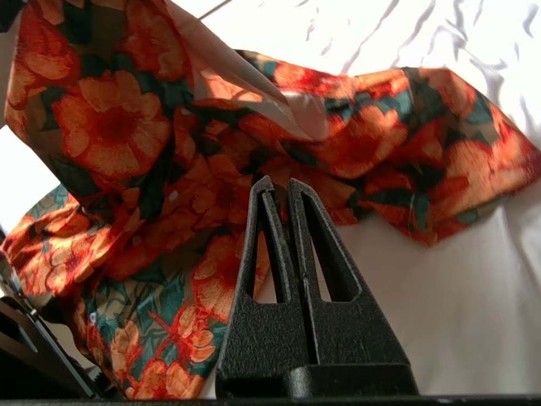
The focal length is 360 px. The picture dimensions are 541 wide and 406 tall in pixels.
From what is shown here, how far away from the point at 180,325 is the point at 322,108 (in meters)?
0.265

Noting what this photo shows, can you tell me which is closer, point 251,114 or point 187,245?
point 251,114

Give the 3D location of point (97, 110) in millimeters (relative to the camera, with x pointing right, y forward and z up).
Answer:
(-159, 323, 85)

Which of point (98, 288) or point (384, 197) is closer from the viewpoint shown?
point (384, 197)

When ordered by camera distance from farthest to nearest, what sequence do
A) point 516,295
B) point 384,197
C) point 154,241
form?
point 154,241, point 384,197, point 516,295

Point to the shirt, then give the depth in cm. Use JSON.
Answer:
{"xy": [166, 146], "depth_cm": 37.0}

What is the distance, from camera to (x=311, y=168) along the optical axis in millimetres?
380

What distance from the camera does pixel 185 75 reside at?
0.331 m

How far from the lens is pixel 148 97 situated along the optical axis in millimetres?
335

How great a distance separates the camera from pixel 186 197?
1.381 feet

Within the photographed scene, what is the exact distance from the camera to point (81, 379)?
39.5 centimetres

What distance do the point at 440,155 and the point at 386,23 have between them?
271 millimetres

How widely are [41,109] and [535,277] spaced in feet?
1.432

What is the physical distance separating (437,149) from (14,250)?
1.917 feet

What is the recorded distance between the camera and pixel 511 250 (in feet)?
1.018

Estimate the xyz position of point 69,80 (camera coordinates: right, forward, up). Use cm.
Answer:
(-17.4, 30.4, 10.6)

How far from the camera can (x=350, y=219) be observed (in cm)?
37.7

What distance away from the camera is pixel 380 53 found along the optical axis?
0.509m
